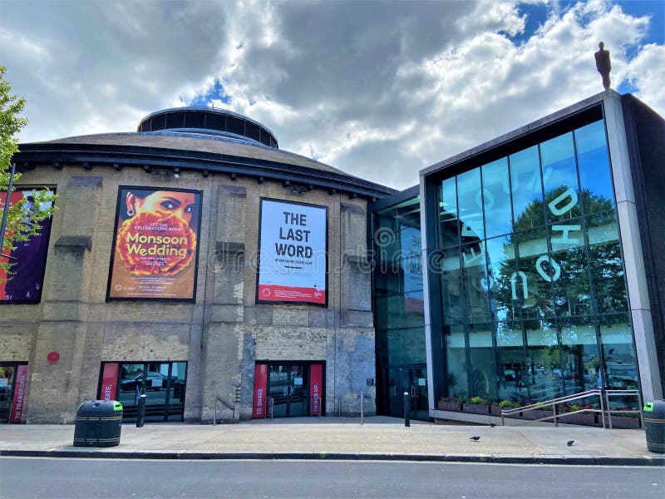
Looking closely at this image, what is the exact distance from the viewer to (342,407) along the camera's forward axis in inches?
769

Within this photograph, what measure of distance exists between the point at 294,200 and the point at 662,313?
14258 mm

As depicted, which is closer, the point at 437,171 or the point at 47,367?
the point at 47,367

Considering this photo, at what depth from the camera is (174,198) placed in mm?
18984

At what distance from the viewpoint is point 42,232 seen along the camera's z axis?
18016mm

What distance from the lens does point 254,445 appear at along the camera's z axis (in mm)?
10711

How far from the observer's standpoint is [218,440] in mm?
11648

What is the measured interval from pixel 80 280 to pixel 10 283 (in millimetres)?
2911

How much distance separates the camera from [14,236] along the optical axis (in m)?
15.2

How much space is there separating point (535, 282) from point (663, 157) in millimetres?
5566

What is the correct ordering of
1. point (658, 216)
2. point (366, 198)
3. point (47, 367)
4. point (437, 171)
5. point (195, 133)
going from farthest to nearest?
point (195, 133) > point (366, 198) > point (437, 171) > point (47, 367) > point (658, 216)

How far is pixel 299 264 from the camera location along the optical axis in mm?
20266

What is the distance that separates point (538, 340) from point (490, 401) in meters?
2.80

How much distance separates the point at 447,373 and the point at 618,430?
6748 mm

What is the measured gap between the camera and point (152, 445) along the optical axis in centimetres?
1085

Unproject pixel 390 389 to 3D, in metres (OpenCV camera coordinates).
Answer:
(2.63, 6.38, 20.69)

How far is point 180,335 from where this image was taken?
58.5 feet

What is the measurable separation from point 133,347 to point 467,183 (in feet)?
47.9

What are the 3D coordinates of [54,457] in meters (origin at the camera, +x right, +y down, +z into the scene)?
(-6.11, 4.57, 9.98)

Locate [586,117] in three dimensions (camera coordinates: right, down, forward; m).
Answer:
(8.10, -4.20, 14.49)

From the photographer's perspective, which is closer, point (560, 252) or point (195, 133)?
point (560, 252)

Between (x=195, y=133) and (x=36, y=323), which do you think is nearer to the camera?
(x=36, y=323)

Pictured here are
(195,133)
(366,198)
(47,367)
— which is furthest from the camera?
(195,133)
